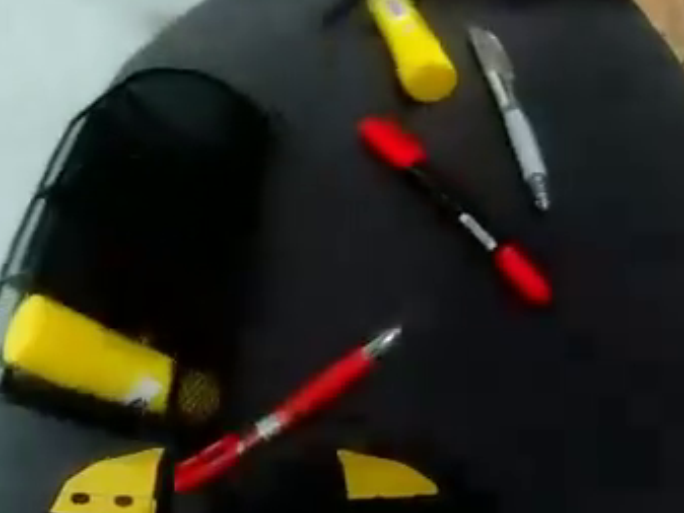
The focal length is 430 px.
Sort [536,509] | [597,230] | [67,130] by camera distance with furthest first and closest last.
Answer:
[67,130]
[597,230]
[536,509]

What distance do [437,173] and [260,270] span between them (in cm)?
11.1

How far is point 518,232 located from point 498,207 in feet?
0.053

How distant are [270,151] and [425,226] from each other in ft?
0.449

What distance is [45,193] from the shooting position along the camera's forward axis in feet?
0.789

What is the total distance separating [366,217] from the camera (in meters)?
0.223

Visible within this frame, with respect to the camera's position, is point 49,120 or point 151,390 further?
point 49,120

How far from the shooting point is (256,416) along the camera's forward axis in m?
0.197

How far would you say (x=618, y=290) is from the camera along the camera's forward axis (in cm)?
14.5

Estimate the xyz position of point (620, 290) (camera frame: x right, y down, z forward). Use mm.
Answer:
(111, 12, 144)

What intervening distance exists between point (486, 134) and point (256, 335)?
0.159 m

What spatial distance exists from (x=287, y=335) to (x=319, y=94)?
0.176 metres

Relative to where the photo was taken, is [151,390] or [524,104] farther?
[524,104]

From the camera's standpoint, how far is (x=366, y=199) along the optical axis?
0.228 m

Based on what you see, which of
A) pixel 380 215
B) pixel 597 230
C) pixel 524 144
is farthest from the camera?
pixel 380 215

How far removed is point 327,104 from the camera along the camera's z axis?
0.283 metres

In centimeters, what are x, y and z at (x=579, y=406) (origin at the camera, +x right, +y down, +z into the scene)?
(9.0, 5.2, 13.4)

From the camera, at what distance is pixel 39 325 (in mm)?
129

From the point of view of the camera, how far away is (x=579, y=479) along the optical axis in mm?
122

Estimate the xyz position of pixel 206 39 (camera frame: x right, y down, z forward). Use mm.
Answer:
(-159, -277, 477)

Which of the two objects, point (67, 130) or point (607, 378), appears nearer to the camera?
point (607, 378)

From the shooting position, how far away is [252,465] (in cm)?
18.5

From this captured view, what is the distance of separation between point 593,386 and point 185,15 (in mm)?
712
